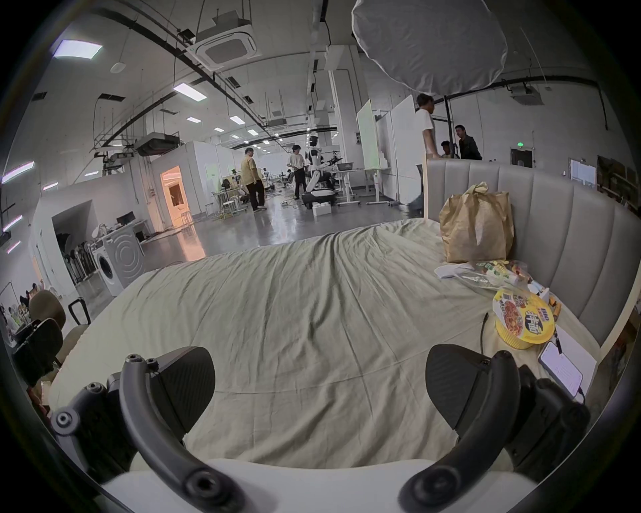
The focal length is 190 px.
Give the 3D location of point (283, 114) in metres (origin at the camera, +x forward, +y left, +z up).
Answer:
(5.829, 1.401, 5.409)

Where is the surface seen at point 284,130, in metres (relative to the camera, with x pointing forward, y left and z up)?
(6.126, 1.391, 4.820)

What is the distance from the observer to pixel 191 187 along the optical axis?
214.44 inches

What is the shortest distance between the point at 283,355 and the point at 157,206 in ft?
26.172

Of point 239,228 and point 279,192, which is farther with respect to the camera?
point 279,192

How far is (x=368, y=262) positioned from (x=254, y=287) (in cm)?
41.4

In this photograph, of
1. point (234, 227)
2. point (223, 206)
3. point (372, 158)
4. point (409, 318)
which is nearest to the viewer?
point (409, 318)

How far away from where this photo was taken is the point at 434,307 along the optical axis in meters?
0.414

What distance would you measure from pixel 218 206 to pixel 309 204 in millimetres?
3934

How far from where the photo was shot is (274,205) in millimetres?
5158

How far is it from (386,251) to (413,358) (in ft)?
1.563

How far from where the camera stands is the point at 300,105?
565.3 centimetres

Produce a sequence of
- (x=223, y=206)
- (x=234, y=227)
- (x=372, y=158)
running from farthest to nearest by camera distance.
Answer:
1. (x=223, y=206)
2. (x=234, y=227)
3. (x=372, y=158)

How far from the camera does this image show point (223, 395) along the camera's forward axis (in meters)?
0.274

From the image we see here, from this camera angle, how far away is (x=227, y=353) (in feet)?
1.224

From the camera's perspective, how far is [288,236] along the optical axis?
8.852 feet

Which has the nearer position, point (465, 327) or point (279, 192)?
point (465, 327)

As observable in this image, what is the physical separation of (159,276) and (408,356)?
1.219 m

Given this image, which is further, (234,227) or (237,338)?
(234,227)

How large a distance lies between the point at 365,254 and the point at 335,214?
8.858ft

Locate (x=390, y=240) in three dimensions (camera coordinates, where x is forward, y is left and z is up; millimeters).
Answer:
(798, -305, 70)

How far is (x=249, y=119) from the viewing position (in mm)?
5682

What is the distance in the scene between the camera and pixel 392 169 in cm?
317.3
